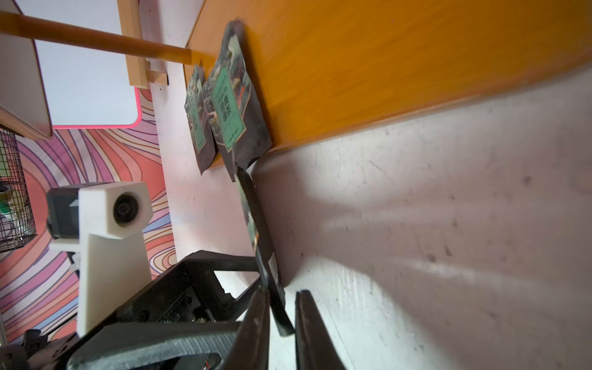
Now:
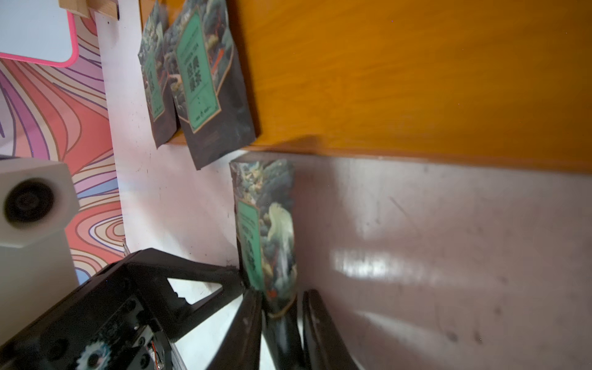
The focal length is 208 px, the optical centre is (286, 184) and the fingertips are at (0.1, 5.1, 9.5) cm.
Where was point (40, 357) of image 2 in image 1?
[134, 319]
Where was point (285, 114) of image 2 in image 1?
[288, 119]
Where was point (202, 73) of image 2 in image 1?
[231, 106]
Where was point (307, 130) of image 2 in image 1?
[304, 126]
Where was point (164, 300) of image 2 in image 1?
[213, 291]
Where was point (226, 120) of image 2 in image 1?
[250, 135]
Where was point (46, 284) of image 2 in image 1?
[134, 274]
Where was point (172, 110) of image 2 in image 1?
[211, 139]
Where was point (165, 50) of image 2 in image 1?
[204, 96]
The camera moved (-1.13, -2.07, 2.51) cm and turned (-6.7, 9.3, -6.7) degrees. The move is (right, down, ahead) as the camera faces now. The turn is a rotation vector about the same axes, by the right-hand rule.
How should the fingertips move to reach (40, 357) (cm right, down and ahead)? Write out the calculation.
Same point in image 1: (134, 319)
Lens distortion: small
Without the rotation = (134, 319) rotated by (6.7, -9.3, 6.7) degrees = (72, 282)
Parallax in y = 282 - 357 = -75 px
Pixels from centre = 282 - 184 = 98 px
Depth = (focal length * move down - pixels from centre * move ahead) / parallax = (208 * (-2.07) - 98 * 2.51) / (-75) = (-430.56 - 245.98) / (-75) = -676.54 / (-75) = 9.0 cm
Right of the camera ~ -10.7 cm
Down from the camera ~ 7.0 cm
Offset = (right, down, depth) - fingertips = (-10.7, 7.0, 9.0) - (0.1, 5.1, 9.5) = (-10.8, 1.9, -0.5) cm
Is that point where the fingertips would close? no
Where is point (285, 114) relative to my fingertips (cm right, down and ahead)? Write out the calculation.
Same point in image 1: (288, 119)
Lens distortion: small
Without the rotation = (288, 119) rotated by (6.7, -9.3, 6.7) degrees = (263, 89)
Parallax in y = 89 - 114 = -25 px
Pixels from centre = 89 - 184 = -95 px
Depth = (focal length * move down - pixels from centre * move ahead) / parallax = (208 * (-2.07) - (-95) * 2.51) / (-25) = (-430.56 - (-238.45)) / (-25) = -192.11 / (-25) = 7.7 cm
Right of the camera = (x - centre x) * depth / focal length = (285 - 286) * 7.7 / 208 = 0.0 cm
Down from the camera = (y - centre y) * depth / focal length = (114 - 184) * 7.7 / 208 = -2.6 cm
Offset = (right, down, depth) - fingertips = (0.0, -2.6, 7.7) - (0.1, 5.1, 9.5) = (-0.1, -7.7, -1.8) cm
Is that point where the fingertips would close? no
